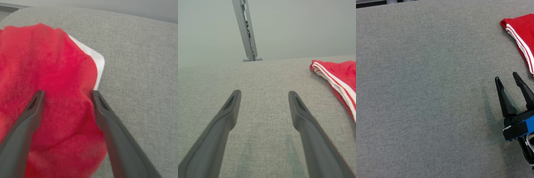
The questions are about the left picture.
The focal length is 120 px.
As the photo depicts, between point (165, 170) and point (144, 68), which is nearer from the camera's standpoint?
point (165, 170)

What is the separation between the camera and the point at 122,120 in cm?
14.2

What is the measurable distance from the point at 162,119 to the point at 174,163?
43mm

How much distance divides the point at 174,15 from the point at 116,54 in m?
0.443

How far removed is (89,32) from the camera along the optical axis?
183 mm

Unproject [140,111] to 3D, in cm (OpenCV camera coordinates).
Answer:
(5.6, 2.6, 14.5)

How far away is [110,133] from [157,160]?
9.3 centimetres

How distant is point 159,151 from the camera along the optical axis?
134 millimetres

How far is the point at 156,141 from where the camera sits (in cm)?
13.6

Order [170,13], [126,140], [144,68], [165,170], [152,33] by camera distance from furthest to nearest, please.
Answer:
[170,13]
[152,33]
[144,68]
[165,170]
[126,140]

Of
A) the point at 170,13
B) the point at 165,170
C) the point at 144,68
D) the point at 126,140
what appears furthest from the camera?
the point at 170,13

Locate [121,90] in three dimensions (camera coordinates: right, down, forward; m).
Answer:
(0.038, 0.002, 0.153)

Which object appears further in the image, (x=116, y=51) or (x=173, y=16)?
(x=173, y=16)

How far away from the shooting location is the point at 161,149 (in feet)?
0.441

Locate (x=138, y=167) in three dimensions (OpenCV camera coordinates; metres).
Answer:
(0.022, 0.035, 0.058)

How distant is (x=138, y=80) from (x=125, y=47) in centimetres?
5.0

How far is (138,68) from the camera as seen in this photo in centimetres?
16.3

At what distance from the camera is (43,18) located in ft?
0.650

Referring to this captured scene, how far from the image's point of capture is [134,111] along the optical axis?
14.6cm

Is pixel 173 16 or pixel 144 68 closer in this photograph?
pixel 144 68

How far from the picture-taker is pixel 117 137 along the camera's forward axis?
7.0 cm

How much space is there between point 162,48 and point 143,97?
3.04 inches
